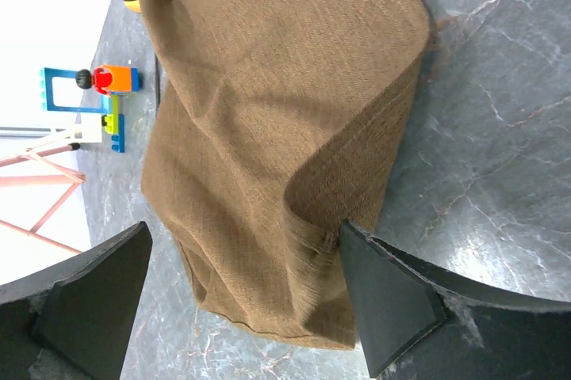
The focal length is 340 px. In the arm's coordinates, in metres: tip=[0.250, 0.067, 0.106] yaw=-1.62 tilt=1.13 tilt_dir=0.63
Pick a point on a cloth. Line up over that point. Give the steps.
Cloth: at (285, 110)
Where the gripper would land: (374, 208)
Error right in the picture ≈ -0.075 m
Error up in the picture ≈ 0.066 m
Picture right, in the arm's axes = (cos(yaw), sin(yaw)) = (cos(-1.62), sin(-1.62)) = (-0.049, -0.999)
Picture up, in the arm's axes = (-sin(yaw), cos(yaw)) = (0.999, -0.049)
Move = error right · picture right + error up · picture up = -0.075 · (-0.049, -0.999) + 0.066 · (0.999, -0.049) = (0.070, 0.072) m
Target = tip + move = (0.250, 0.067) + (0.070, 0.072) = (0.320, 0.139) m
Length of the move = √(0.070² + 0.072²) = 0.100 m
Already lined up (within 0.02 m)? 0.100 ≥ 0.02, so no
